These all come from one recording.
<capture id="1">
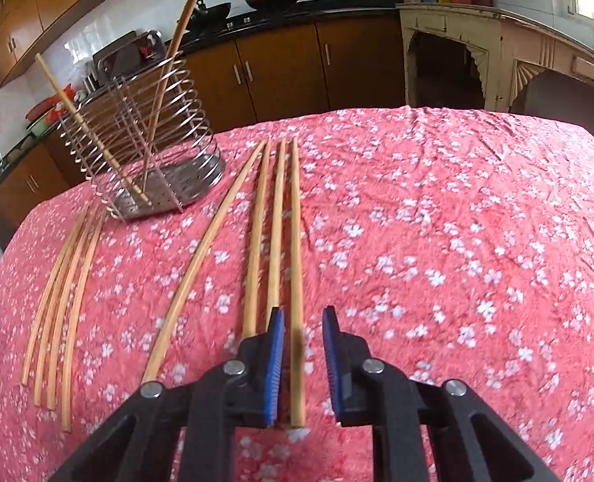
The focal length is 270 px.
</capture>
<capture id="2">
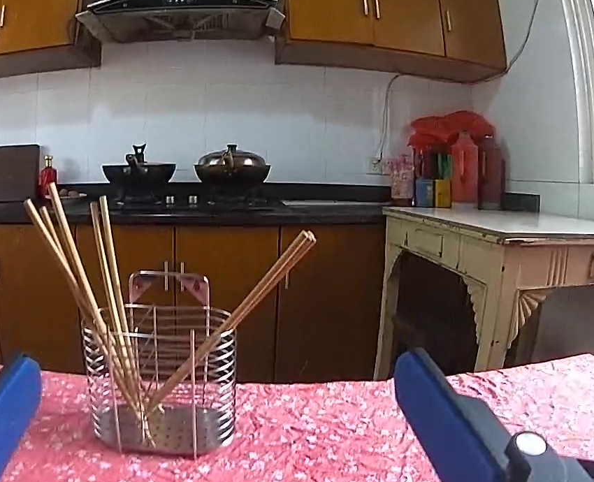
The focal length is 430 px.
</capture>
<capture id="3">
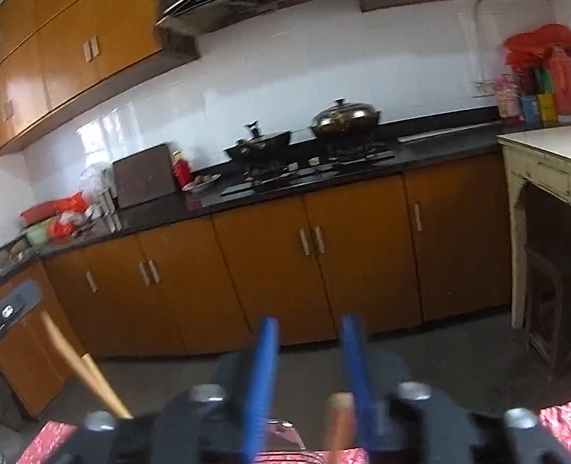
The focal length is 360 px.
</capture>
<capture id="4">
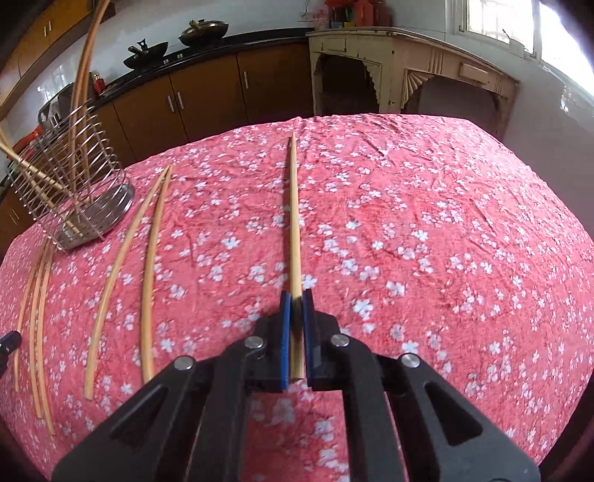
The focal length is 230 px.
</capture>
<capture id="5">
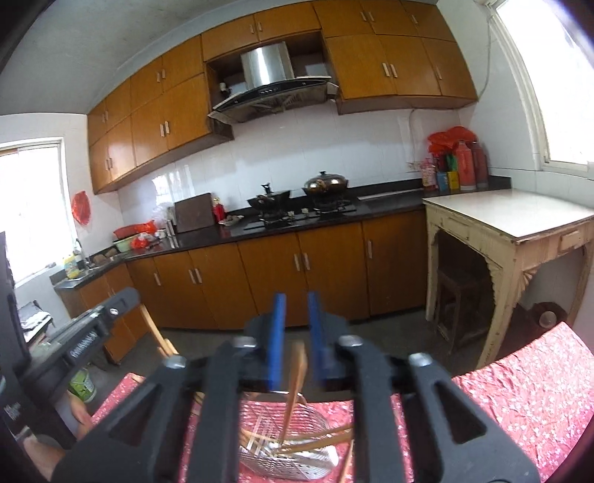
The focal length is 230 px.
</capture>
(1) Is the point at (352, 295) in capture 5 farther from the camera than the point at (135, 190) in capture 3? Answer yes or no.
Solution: No
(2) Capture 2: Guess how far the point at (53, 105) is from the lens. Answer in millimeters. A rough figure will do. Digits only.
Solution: 1804
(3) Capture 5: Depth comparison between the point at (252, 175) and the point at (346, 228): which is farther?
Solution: point at (252, 175)
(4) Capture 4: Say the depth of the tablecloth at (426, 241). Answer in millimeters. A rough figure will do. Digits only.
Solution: 149
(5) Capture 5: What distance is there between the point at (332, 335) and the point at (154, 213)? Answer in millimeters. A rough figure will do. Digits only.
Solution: 2319
